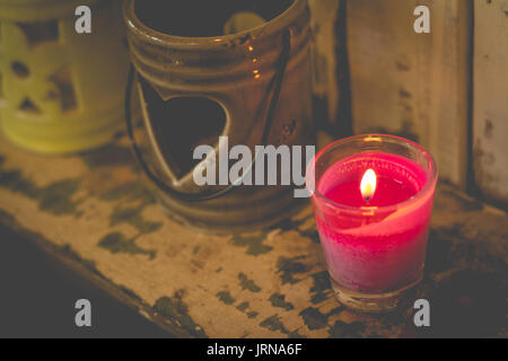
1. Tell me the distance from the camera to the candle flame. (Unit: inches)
16.1
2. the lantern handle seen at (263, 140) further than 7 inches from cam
yes
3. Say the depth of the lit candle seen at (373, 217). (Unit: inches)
15.5
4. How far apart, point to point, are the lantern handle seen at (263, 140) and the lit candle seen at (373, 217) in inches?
2.9
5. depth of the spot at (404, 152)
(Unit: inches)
16.8
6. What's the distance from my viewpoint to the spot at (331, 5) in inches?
19.0
